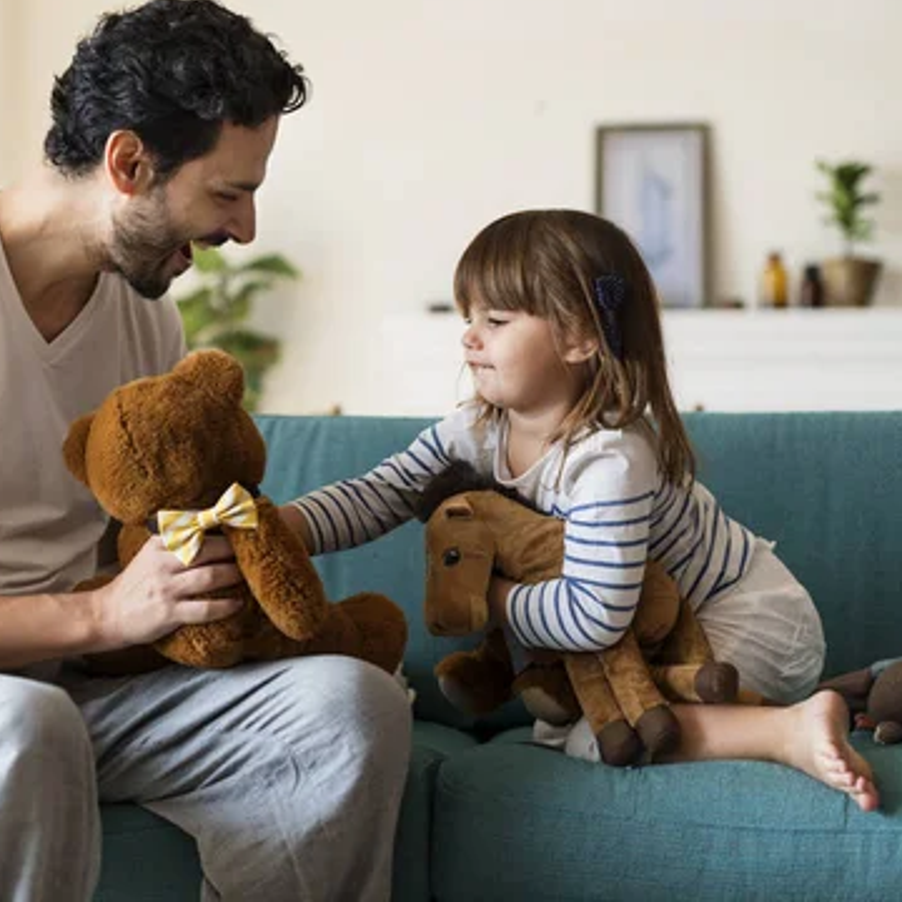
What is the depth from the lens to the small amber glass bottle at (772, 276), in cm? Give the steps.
Opposite edges: (774, 250), (774, 308)
Actual span across the view ≈ 23.0 cm
Span in pixels = 308 − 250 = 58 px
Focal length ≈ 1620 px
Depth = focal length × actual span / span in pixels = 1620 × 23.0 / 58 = 642.4 cm
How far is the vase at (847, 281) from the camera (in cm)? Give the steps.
Opposite edges: (820, 270), (881, 270)
Actual span across the view ≈ 23.8 cm
Span in pixels = 881 − 820 = 61 px
Depth = focal length × actual span / span in pixels = 1620 × 23.8 / 61 = 632.1 cm
